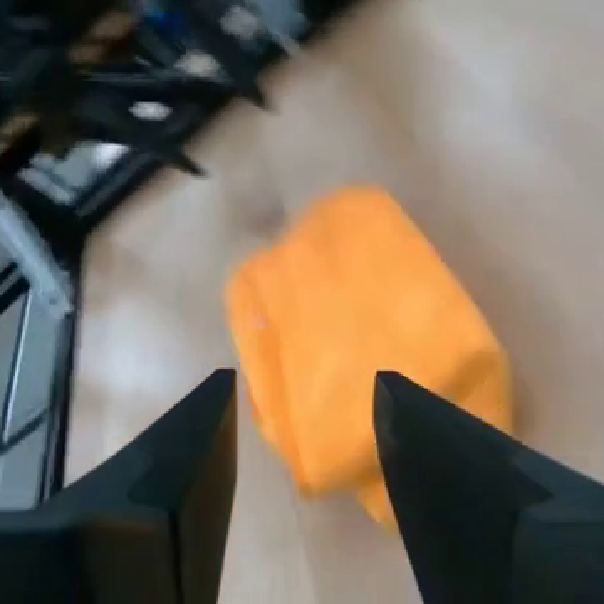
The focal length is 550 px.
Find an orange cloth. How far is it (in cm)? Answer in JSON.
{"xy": [351, 307], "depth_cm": 25.4}
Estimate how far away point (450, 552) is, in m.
0.073
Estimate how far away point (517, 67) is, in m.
0.322
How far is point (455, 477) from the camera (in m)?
0.071
